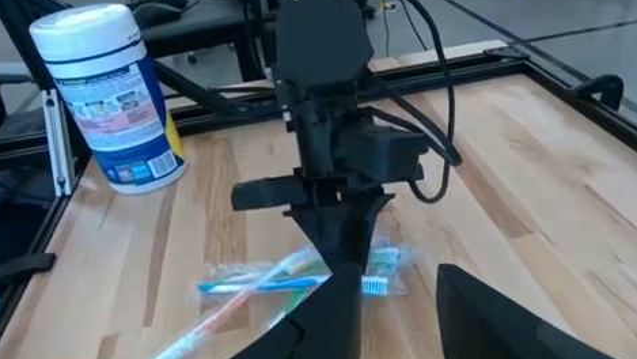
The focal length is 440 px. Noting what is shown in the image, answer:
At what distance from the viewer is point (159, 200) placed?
1.938ft

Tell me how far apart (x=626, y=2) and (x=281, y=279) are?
495.6cm

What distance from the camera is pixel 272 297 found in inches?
16.51

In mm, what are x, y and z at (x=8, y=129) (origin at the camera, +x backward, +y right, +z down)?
(-823, -539, -85)

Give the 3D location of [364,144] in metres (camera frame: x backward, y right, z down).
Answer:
(-0.334, 0.035, -0.026)

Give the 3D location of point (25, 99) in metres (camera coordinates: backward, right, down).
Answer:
(-1.292, -0.801, -0.215)

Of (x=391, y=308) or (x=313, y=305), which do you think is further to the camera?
(x=391, y=308)

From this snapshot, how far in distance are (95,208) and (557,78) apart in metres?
0.72

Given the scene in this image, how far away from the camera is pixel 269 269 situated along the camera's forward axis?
44.3 centimetres

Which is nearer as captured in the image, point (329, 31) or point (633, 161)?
point (329, 31)

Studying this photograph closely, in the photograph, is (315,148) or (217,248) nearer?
(315,148)

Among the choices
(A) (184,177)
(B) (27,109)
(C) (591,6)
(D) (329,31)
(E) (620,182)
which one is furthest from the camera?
(C) (591,6)

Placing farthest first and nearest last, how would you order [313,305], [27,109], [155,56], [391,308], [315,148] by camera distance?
[27,109]
[155,56]
[391,308]
[315,148]
[313,305]

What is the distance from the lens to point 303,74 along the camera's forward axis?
296mm

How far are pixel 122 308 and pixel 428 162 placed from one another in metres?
0.39

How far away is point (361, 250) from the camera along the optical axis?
0.38 meters

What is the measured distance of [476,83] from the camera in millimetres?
757

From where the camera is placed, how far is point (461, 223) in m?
0.47

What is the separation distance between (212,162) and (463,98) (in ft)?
1.35

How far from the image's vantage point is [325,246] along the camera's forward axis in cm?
37.4

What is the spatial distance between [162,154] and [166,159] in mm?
10

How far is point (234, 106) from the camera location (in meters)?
0.73

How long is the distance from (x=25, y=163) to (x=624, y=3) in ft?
16.09
